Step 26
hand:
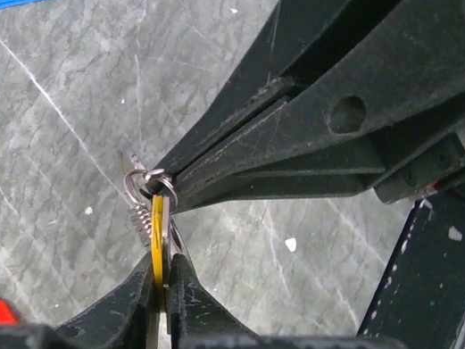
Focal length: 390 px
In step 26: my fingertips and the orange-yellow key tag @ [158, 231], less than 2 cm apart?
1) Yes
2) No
2) No
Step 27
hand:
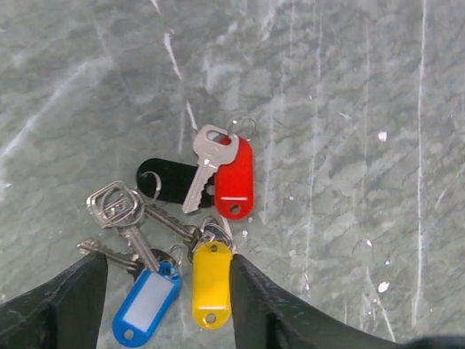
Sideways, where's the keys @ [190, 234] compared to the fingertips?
1.0 cm to the right.
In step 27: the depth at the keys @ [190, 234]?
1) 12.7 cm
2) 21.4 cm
2) 21.4 cm
